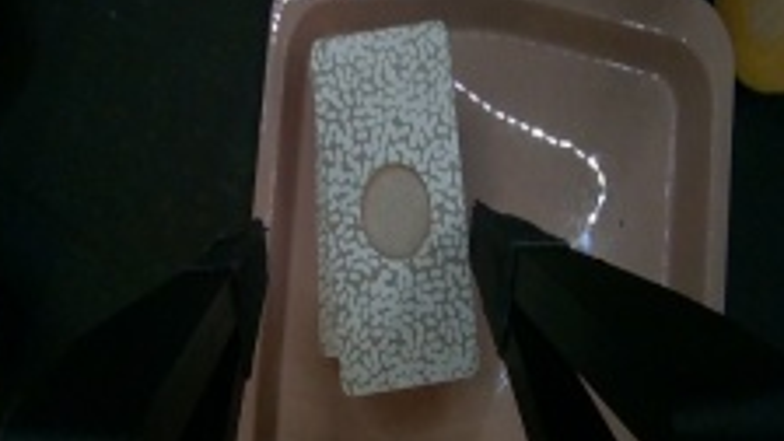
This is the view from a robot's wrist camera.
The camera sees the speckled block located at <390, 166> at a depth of 15.7 cm.
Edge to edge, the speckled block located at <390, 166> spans 4.1 cm.
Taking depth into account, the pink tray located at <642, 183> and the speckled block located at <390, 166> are 9.8 cm apart.
